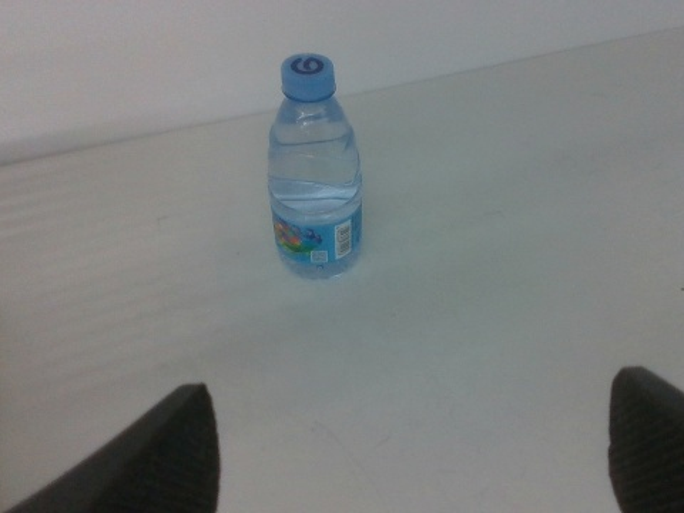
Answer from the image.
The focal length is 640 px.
Should a hand pushing the narrow cap at (x=307, y=67) toward the gripper rest on its left side, camera's view? yes
In the camera image, does the narrow cap at (x=307, y=67) fail to be on the gripper's left? no
